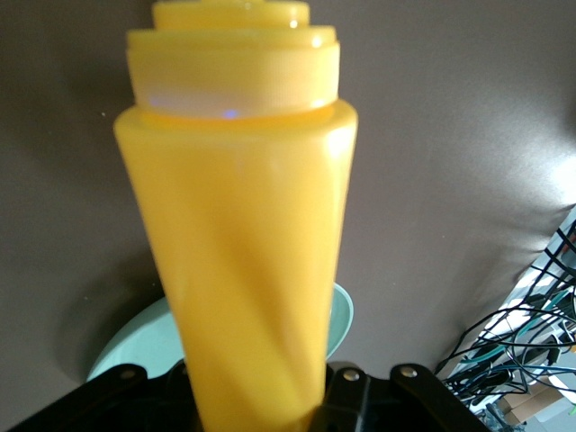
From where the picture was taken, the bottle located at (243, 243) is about 6.6 centimeters away.
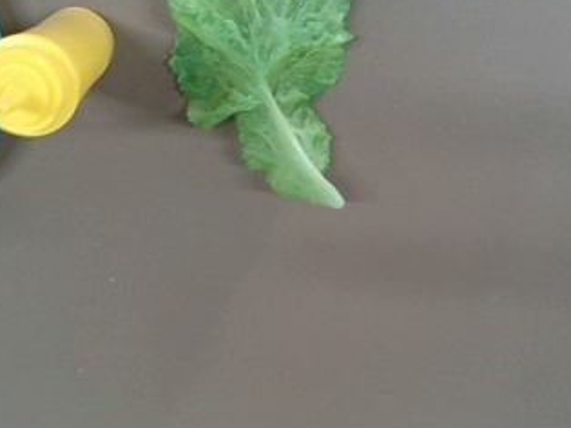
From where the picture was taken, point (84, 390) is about 53.1 centimeters away.
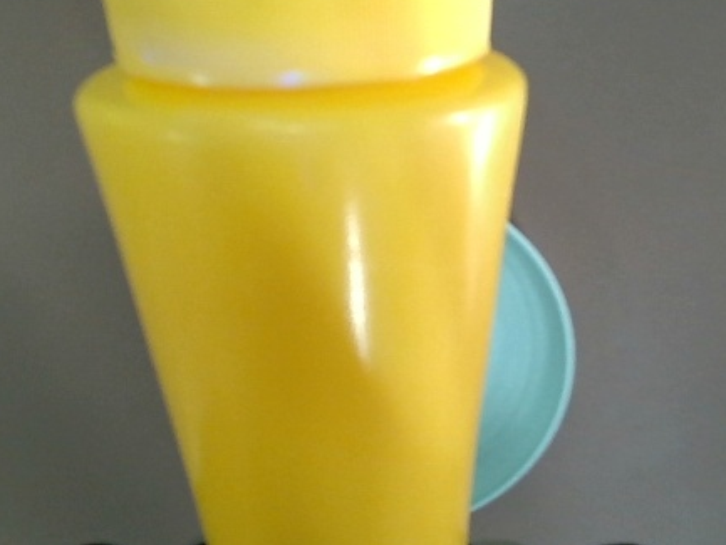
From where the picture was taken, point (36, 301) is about 33.7 centimeters away.
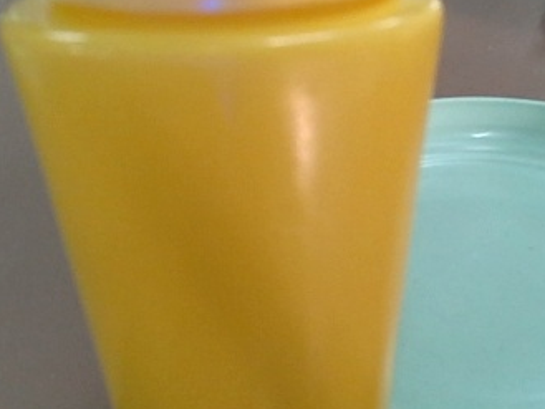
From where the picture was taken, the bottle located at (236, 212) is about 6.0 centimeters away.
